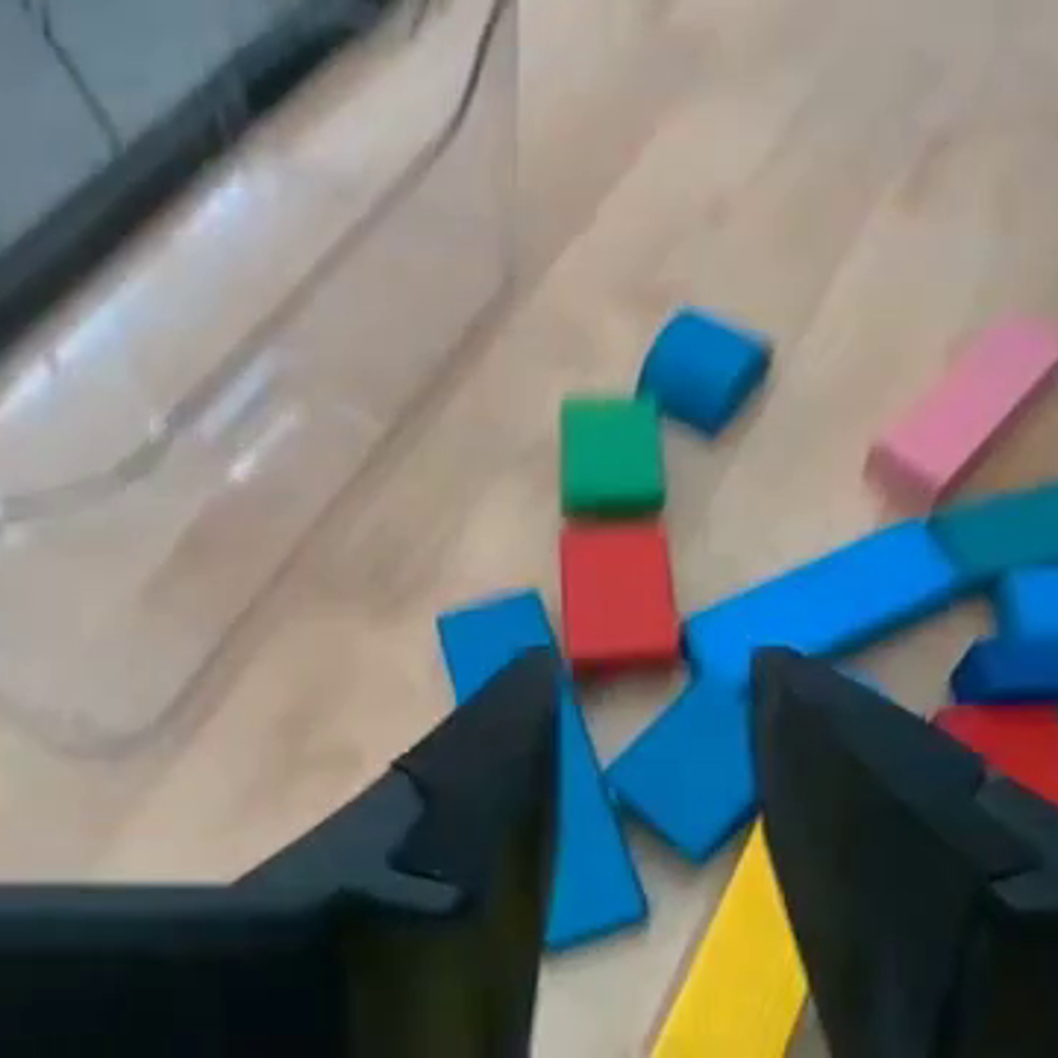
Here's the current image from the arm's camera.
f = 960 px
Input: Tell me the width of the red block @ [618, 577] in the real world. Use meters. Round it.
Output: about 0.03 m
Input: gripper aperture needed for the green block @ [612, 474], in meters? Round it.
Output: about 0.03 m
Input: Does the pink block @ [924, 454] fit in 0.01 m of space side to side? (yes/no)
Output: no
